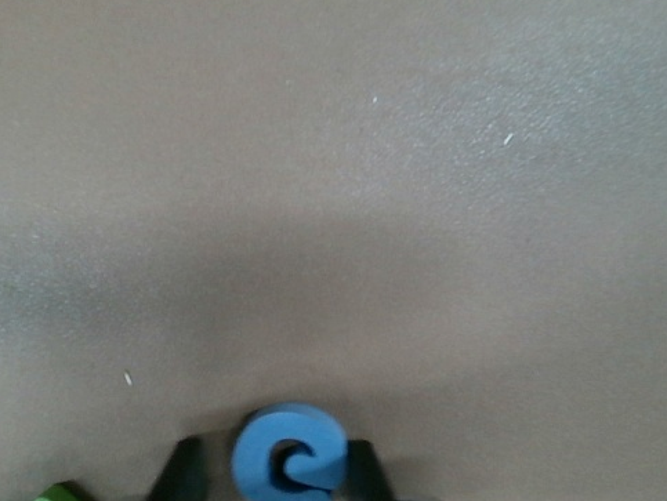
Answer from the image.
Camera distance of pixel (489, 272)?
Approx. 14.7 cm.
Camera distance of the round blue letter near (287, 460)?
Approx. 14.6 cm.
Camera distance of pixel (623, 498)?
Approx. 15.1 cm.
